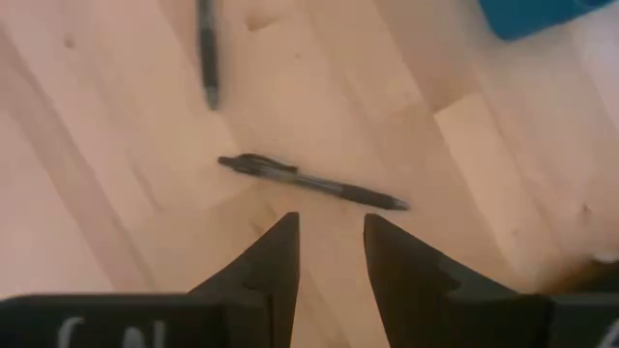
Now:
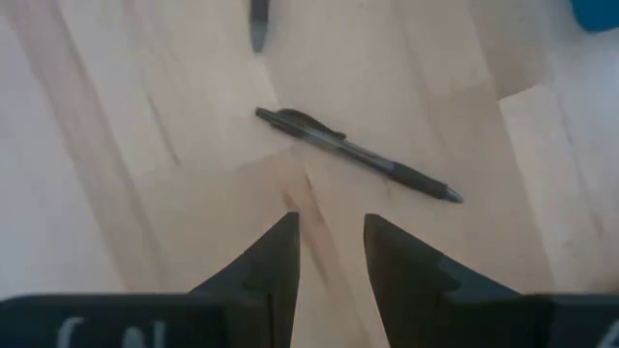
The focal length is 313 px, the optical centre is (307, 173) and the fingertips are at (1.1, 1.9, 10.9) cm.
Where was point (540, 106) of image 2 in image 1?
[472, 114]
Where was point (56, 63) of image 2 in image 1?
[51, 144]
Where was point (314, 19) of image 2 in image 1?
[259, 75]
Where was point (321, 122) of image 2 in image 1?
[275, 160]
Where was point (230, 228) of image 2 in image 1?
[211, 258]
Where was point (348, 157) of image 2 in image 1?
[302, 186]
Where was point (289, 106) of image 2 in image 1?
[247, 151]
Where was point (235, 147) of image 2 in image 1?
[206, 192]
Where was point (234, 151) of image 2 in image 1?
[205, 195]
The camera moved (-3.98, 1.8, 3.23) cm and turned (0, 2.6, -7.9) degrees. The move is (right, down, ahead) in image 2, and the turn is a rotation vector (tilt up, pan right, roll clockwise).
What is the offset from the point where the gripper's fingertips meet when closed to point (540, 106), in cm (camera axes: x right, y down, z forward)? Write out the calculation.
Match in image 1: (472, 114)
Lens distortion: small
Without the rotation = (472, 114) rotated by (0, -2.6, 7.9) degrees = (461, 137)
Disparity in x = 461 - 540 = -79 px
Pixels from centre = 461 - 307 = 154 px
Depth = (focal length × move right - pixels from centre × move ahead) / disparity = (313 × (-3.98) - 154 × 3.23) / (-79) = (-1245.74 - 497.42) / (-79) = -1743.16 / (-79) = 22.1 cm
Right of the camera ≈ 16.7 cm
Down from the camera ≈ -4.8 cm
From the fingertips = (right, down, depth) - fingertips = (16.7, -4.8, 22.1) - (1.1, 1.9, 10.9) = (15.6, -6.7, 11.2) cm
Between the fingers? no
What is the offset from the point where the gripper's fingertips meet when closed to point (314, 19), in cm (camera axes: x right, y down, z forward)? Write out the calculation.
Match in image 1: (259, 75)
Lens distortion: small
Without the rotation = (259, 75) rotated by (0, -2.6, 7.9) degrees = (258, 68)
Disparity in x = 258 - 314 = -56 px
Pixels from centre = 258 - 307 = -49 px
Depth = (focal length × move right - pixels from centre × move ahead) / disparity = (313 × (-3.98) - (-49) × 3.23) / (-56) = (-1245.74 - (-158.27)) / (-56) = -1087.47 / (-56) = 19.4 cm
Right of the camera = (x - centre x) × depth / focal length = (314 - 307) × 19.4 / 313 = 0.4 cm
Down from the camera = (y - centre y) × depth / focal length = (19 - 173) × 19.4 / 313 = -9.5 cm
From the fingertips = (right, down, depth) - fingertips = (0.4, -9.5, 19.4) - (1.1, 1.9, 10.9) = (-0.7, -11.4, 8.5) cm
Between the fingers? no
